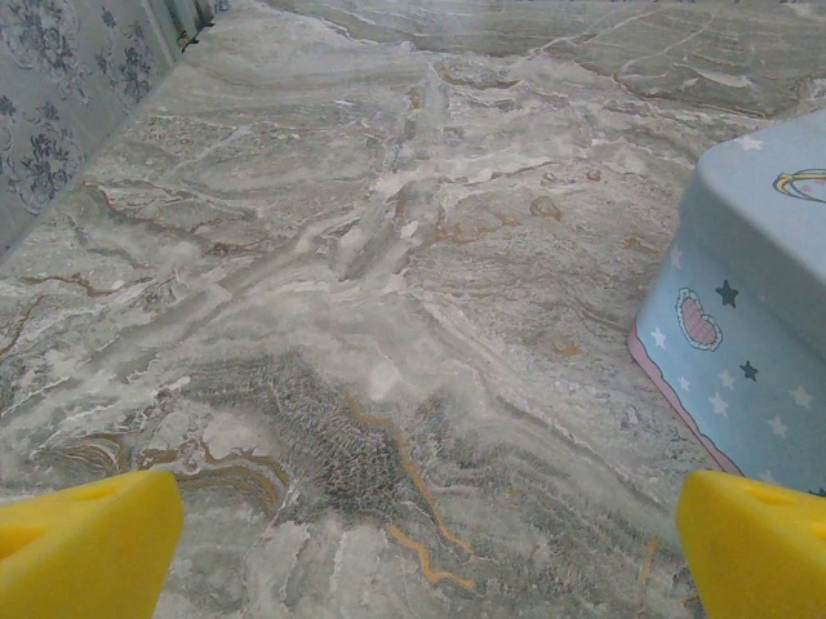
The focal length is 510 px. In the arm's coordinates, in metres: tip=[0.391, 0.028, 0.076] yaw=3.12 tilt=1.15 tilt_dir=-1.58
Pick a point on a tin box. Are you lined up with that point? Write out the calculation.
Tin box: at (755, 297)
Where the gripper would land, going straight down: (435, 576)
Gap right in the image ≈ 0.077 m
Gap up in the image ≈ 0.046 m
Image right, in the arm's axes = (cos(yaw), sin(yaw)) = (cos(3.12), sin(3.12)) = (-1.000, 0.022)
Image up, in the arm's axes = (-sin(yaw), cos(yaw)) = (-0.022, -1.000)
Move = gap right × image right + gap up × image up = 0.077 × (-1.000, 0.022) + 0.046 × (-0.022, -1.000) = (-0.078, -0.044) m
New position = tip + move = (0.391, 0.028) + (-0.078, -0.044) = (0.313, -0.016) m
Length of the move = √((-0.078)² + (-0.044)²) = 0.090 m
Lined up (within 0.02 m)? 0.090 ≥ 0.02, so no
